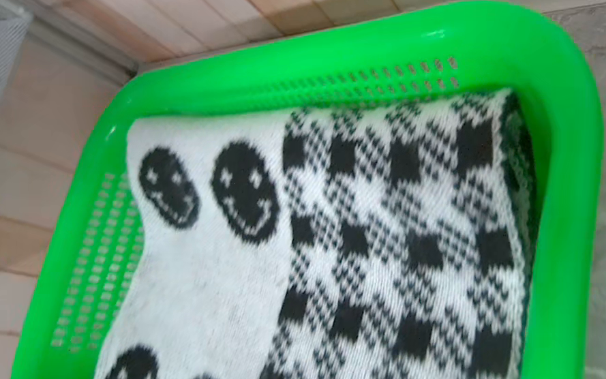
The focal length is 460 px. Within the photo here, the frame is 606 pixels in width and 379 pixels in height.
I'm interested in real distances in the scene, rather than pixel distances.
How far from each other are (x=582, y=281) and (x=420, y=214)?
0.086m

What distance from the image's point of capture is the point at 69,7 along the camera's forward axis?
1.905 feet

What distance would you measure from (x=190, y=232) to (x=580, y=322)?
0.927 feet

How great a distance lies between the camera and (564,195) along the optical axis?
14.8 cm

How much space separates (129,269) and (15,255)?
0.870 ft

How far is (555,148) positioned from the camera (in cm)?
15.8

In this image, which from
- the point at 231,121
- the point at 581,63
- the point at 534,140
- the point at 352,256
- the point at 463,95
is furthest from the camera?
the point at 231,121

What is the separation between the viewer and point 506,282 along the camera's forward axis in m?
0.188

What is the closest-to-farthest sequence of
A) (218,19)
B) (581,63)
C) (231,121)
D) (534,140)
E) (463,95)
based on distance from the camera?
1. (581,63)
2. (534,140)
3. (463,95)
4. (231,121)
5. (218,19)

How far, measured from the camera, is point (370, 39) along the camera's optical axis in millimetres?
231

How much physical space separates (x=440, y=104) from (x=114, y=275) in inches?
11.47

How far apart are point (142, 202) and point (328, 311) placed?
0.644 ft

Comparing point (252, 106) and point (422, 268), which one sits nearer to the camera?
point (422, 268)

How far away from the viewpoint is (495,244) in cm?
18.9

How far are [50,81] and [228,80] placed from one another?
0.374 metres

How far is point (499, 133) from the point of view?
18.1 centimetres

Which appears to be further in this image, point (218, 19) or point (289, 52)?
point (218, 19)

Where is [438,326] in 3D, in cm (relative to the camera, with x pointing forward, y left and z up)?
(20.9, -6.5, -6.1)

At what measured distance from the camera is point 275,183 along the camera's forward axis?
0.282 metres

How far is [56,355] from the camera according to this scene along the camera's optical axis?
359 mm

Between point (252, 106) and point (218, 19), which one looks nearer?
point (252, 106)

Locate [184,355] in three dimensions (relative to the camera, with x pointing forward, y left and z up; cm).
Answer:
(31.8, 7.6, -10.4)

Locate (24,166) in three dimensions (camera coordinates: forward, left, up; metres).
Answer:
(0.581, 0.308, 0.022)
